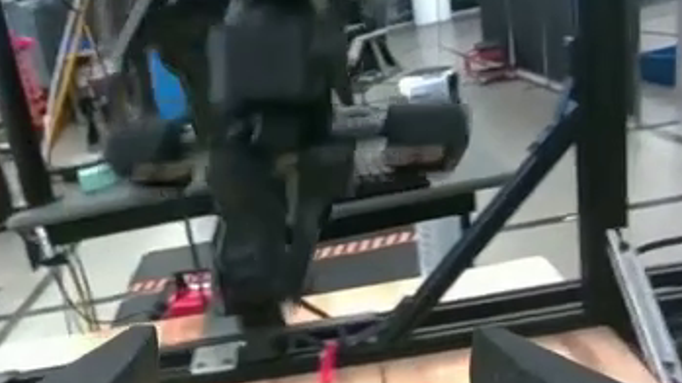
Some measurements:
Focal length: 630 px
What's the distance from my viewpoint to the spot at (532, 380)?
88 mm

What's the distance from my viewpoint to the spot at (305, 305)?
774 mm

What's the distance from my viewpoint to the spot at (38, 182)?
955 mm

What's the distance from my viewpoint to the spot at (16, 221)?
936 mm

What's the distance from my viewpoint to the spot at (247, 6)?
319 mm

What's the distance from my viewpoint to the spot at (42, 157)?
960 mm

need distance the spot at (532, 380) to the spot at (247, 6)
269 mm

